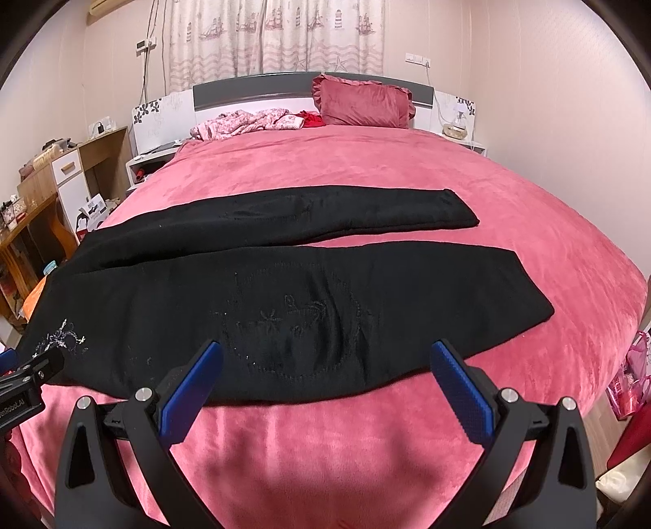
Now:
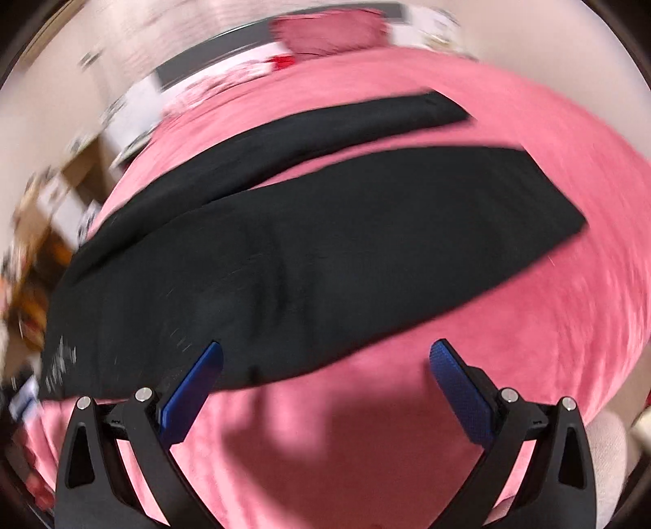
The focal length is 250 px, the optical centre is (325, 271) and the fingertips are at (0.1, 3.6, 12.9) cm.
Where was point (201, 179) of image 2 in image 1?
[251, 222]
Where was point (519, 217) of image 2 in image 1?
[503, 303]
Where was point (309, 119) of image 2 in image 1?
[347, 194]
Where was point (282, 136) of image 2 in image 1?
[325, 205]
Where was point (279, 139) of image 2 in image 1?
[324, 208]
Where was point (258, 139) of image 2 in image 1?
[304, 201]
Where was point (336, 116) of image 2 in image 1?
[371, 199]
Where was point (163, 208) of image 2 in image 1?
[210, 235]
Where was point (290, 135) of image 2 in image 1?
[333, 207]
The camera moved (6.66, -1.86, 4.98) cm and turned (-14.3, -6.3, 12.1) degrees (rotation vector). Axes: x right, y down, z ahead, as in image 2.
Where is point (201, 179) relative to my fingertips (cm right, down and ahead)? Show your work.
Match in image 1: (251, 222)
Lens distortion: too large to triangulate
Depth ≈ 24.2 cm
Right of the camera ≈ -14.0 cm
Down from the camera ≈ -10.3 cm
Offset = (right, down, depth) − fingertips = (-14.0, -10.3, 24.2) − (0.1, 3.6, 12.9) = (-14.1, -13.9, 11.3) cm
If I closed now, would that point be between the fingertips? no
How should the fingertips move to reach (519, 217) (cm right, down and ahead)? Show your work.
Match in image 1: (503, 303)
Lens distortion: too large to triangulate
Depth ≈ 14.2 cm
Right of the camera ≈ 14.5 cm
Down from the camera ≈ -4.0 cm
Offset = (right, down, depth) − fingertips = (14.5, -4.0, 14.2) − (0.1, 3.6, 12.9) = (14.4, -7.6, 1.3) cm
If I closed now, would that point be between the fingertips? no
